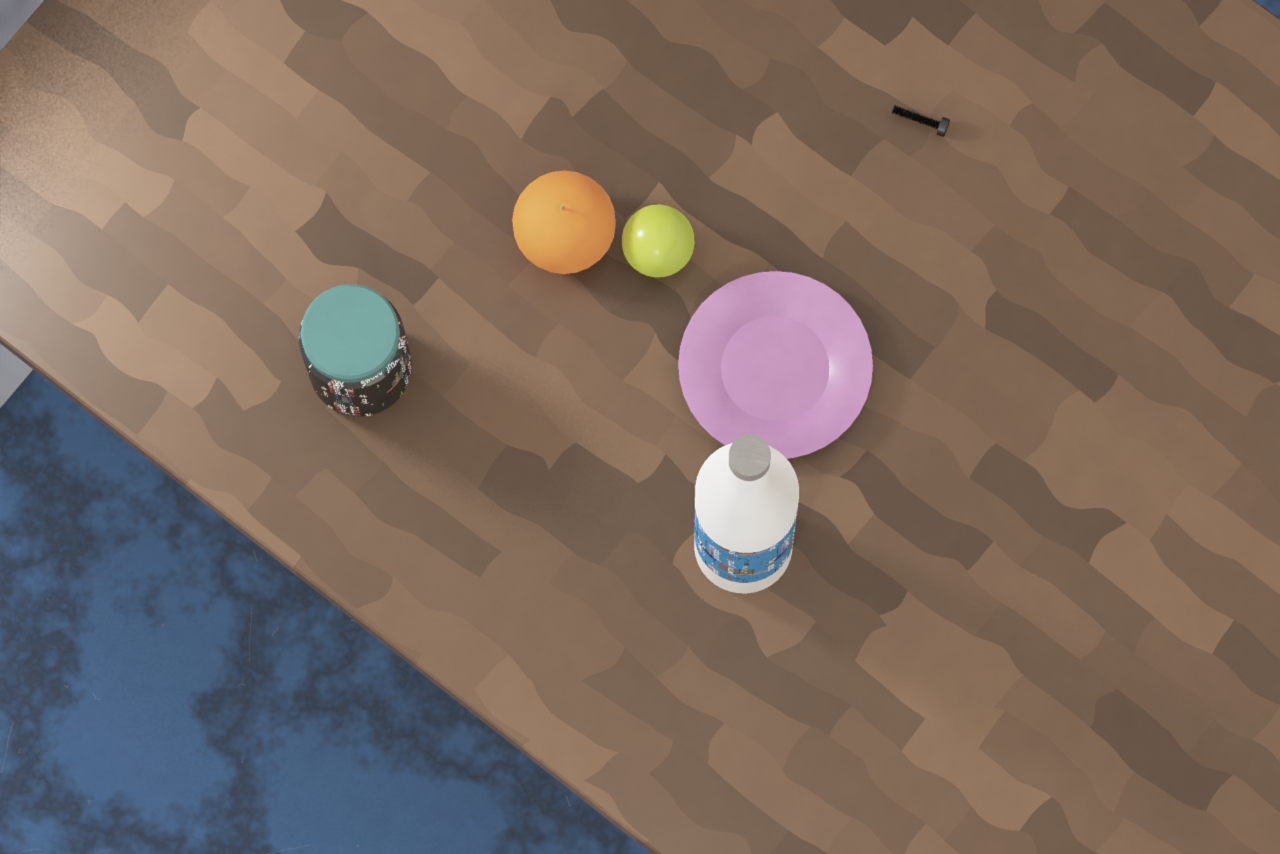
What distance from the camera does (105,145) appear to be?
3327 mm

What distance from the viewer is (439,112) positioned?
333.1 centimetres

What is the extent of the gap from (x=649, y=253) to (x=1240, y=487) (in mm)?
493

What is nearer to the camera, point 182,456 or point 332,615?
point 182,456

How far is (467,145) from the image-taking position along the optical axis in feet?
10.907

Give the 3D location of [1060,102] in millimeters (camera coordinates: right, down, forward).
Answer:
(334, -257, 3329)

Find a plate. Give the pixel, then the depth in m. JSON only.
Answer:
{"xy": [776, 362], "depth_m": 3.276}

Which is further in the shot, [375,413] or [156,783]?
[156,783]

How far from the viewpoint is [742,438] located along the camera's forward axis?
295.6cm

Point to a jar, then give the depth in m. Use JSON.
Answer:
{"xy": [355, 350], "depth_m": 3.169}

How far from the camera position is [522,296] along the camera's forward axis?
3.295m

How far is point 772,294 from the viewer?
129.20 inches

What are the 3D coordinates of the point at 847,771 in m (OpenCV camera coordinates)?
(0.158, 0.263, 3.203)

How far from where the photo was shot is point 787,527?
3073 mm

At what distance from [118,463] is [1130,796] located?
50.80 inches

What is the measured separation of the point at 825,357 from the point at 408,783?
924 millimetres

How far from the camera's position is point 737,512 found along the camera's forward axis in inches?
119.22

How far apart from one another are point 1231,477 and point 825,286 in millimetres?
348
